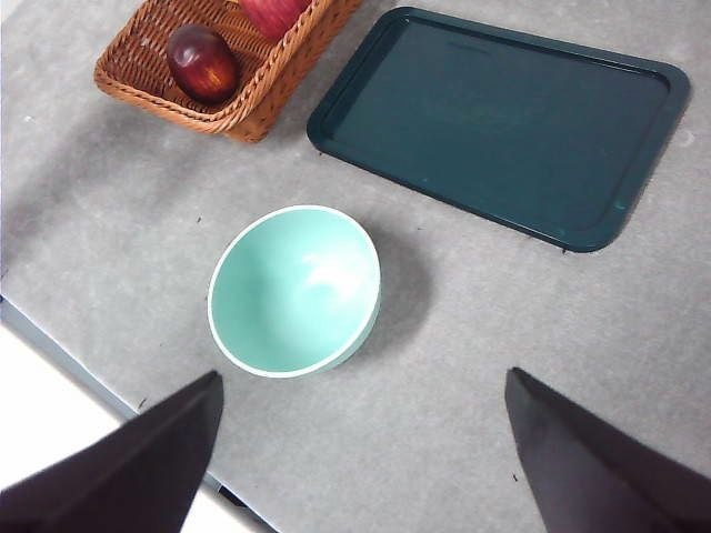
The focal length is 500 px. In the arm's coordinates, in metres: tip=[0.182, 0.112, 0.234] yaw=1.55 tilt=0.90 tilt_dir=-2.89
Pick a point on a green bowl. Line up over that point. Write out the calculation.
Green bowl: pixel (294, 291)
Going straight down, the gripper lands at: (473, 472)
Gap right in the image ≈ -0.122 m
Gap up in the image ≈ 0.128 m
Image right, in the arm's axes = (cos(yaw), sin(yaw)) = (cos(1.55), sin(1.55)) = (0.021, 1.000)
Image up, in the arm's axes = (-sin(yaw), cos(yaw)) = (-1.000, 0.021)
Move = gap right · image right + gap up · image up = -0.122 · (0.021, 1.000) + 0.128 · (-1.000, 0.021) = (-0.131, -0.119) m
New position = tip + move = (0.182, 0.112) + (-0.131, -0.119) = (0.051, -0.007) m
Length of the move = √((-0.131)² + (-0.119)²) = 0.177 m
Lined up before moving (within 0.02 m)? 0.177 ≥ 0.02, so no
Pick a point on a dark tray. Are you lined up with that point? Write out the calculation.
Dark tray: pixel (500, 117)
Going straight down, the gripper lands at: (473, 472)
Gap right in the image ≈ 0.046 m
Gap up in the image ≈ 0.258 m
Image right, in the arm's axes = (cos(yaw), sin(yaw)) = (cos(1.55), sin(1.55)) = (0.021, 1.000)
Image up, in the arm's axes = (-sin(yaw), cos(yaw)) = (-1.000, 0.021)
Move = gap right · image right + gap up · image up = 0.046 · (0.021, 1.000) + 0.258 · (-1.000, 0.021) = (-0.257, 0.051) m
New position = tip + move = (0.182, 0.112) + (-0.257, 0.051) = (-0.075, 0.163) m
Length of the move = √((-0.257)² + 0.051²) = 0.262 m
Lined up (within 0.02 m)? 0.262 ≥ 0.02, so no
